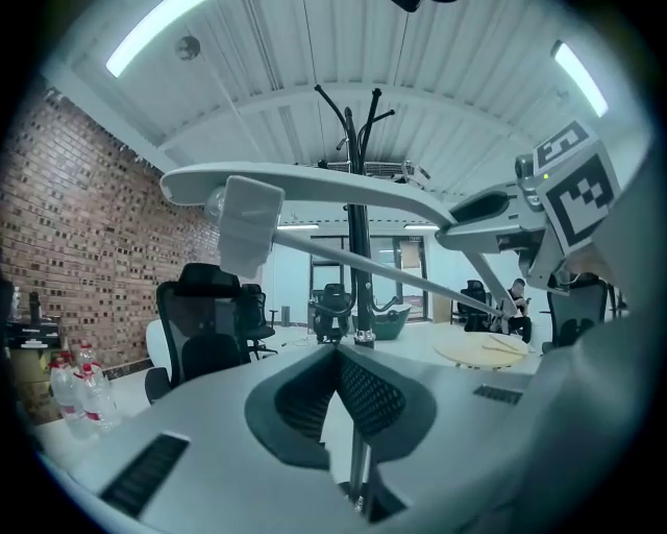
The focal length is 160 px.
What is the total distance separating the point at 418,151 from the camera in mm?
2460

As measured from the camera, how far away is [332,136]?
2.27 m

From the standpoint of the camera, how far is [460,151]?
2.22 meters

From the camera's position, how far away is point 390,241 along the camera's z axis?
6285mm

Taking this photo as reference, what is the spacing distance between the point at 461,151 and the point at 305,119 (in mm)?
2948

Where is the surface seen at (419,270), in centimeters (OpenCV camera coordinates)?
(354.6, 34.9, 602.3)

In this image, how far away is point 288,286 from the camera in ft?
18.99

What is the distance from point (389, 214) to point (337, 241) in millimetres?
2278

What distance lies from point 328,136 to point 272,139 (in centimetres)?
98.8

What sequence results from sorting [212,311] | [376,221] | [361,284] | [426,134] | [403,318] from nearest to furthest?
[361,284]
[212,311]
[426,134]
[403,318]
[376,221]

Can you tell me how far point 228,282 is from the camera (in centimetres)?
107.1

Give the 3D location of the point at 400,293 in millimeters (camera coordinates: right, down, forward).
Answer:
(2690, 1252, 5949)

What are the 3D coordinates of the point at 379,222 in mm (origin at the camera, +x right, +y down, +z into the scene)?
(1820, -1540, 5924)

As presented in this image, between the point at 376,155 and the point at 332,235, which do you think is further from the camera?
the point at 332,235

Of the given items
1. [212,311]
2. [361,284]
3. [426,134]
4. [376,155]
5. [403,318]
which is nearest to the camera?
[361,284]

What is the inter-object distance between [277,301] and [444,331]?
5809mm

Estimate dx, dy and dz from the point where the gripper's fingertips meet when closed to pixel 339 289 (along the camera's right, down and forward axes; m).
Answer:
(0.116, 0.496, 3.039)

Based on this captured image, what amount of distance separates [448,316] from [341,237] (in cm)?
526.1

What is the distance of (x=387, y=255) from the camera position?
20.374ft

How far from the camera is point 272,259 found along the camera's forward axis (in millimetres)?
5960

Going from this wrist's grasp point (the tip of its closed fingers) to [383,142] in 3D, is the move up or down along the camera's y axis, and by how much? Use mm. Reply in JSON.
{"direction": "up", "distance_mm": 2177}

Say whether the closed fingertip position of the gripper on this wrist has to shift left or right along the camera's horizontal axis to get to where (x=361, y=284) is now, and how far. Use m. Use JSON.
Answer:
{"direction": "right", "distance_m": 0.083}

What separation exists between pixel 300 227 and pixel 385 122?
3663 mm

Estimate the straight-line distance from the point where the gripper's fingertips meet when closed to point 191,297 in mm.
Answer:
1222

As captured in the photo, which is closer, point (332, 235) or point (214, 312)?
point (214, 312)

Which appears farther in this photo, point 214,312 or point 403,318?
point 403,318

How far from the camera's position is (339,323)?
3077 mm
